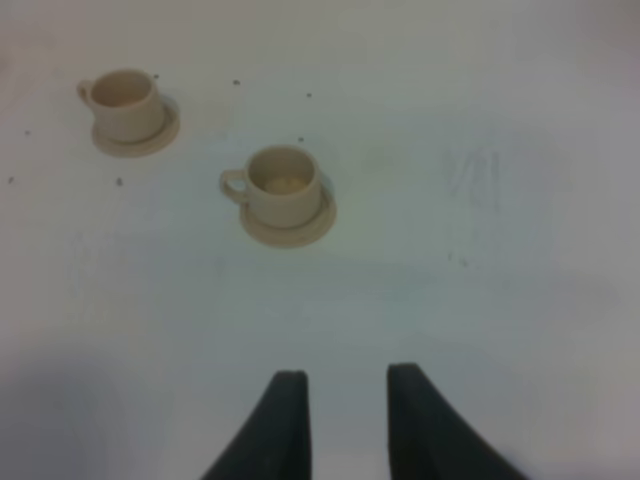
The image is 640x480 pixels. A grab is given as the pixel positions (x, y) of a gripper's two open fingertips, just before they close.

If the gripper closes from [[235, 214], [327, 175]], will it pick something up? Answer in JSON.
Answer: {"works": true}

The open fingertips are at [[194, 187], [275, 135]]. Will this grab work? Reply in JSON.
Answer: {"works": false, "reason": "misses"}

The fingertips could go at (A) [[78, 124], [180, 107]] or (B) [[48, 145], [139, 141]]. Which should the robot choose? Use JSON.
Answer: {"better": "A", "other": "slips"}

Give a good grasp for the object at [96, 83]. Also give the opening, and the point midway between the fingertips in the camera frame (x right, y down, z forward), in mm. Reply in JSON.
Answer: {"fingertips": [[83, 127], [174, 103]], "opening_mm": 81, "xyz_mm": [-166, -114, 537]}

